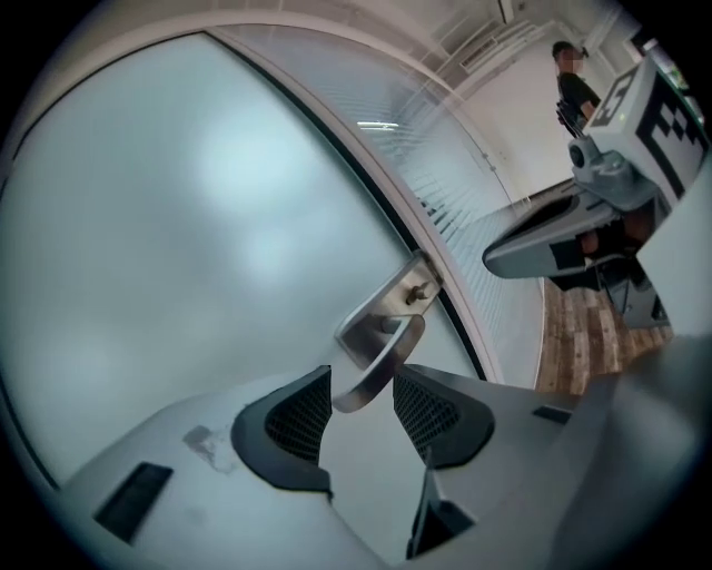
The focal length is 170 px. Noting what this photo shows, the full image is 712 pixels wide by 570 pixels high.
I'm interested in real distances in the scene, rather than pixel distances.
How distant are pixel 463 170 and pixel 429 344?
615 millimetres

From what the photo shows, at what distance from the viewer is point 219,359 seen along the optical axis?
132mm

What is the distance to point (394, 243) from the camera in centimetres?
26.6

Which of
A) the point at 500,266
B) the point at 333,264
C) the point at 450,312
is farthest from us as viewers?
the point at 450,312

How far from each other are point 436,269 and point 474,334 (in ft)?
0.527

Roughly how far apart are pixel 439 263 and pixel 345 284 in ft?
0.552

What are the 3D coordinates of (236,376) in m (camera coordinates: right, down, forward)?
(-0.125, 0.095, 0.136)

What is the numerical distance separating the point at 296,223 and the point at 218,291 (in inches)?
4.70

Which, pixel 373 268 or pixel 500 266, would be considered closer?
pixel 500 266

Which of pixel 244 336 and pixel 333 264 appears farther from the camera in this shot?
pixel 333 264

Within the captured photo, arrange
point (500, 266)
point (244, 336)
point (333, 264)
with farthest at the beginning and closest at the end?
point (333, 264), point (244, 336), point (500, 266)

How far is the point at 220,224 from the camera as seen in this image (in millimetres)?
152

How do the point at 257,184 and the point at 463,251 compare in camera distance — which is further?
the point at 463,251

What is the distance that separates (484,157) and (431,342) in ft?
3.873

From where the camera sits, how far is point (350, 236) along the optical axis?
0.758 ft

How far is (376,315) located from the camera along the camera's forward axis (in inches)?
8.23

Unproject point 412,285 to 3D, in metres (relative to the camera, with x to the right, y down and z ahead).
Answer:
(0.079, 0.003, 0.242)

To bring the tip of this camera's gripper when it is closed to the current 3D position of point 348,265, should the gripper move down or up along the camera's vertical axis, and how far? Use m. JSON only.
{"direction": "up", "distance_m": 0.078}

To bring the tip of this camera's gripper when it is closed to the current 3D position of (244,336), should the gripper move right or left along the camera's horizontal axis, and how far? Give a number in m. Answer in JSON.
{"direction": "left", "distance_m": 0.125}

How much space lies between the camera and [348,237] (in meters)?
0.229

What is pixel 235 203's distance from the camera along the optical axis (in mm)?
163

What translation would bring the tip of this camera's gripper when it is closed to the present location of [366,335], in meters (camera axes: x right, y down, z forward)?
(0.001, 0.010, 0.089)

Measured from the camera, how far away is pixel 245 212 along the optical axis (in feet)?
0.551

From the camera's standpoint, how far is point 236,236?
0.525 feet

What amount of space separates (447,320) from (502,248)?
21.6 cm

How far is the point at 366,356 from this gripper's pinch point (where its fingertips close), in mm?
93

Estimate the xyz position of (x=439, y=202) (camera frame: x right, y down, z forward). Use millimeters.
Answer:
(184, -187, 340)
